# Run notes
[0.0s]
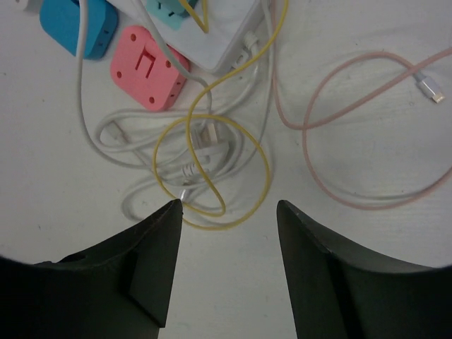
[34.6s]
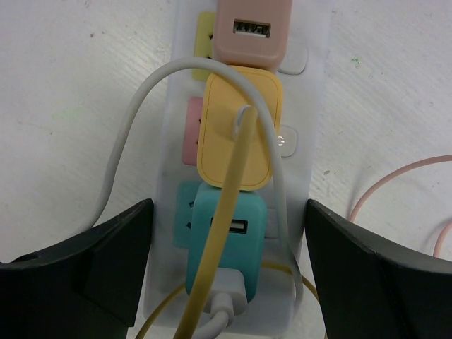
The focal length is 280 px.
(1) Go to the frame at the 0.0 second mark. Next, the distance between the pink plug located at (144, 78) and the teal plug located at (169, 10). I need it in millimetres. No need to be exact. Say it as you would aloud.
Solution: fifty-nine millimetres
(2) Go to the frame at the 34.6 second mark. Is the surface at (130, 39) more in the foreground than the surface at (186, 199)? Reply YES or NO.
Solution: NO
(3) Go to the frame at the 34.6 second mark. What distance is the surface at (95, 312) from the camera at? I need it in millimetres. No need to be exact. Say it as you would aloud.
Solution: eighty-four millimetres
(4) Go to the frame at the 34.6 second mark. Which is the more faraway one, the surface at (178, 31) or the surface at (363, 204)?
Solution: the surface at (363, 204)
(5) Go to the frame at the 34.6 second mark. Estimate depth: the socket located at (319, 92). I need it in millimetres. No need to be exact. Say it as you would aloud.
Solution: one hundred forty-six millimetres
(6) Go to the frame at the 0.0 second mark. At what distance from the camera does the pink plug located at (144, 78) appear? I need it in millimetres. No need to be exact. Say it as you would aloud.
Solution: two hundred forty-three millimetres
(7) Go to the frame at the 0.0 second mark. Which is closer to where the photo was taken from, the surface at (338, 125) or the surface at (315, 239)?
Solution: the surface at (315, 239)
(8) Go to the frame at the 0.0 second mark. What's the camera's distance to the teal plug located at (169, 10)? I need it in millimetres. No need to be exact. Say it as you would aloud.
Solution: two hundred thirteen millimetres
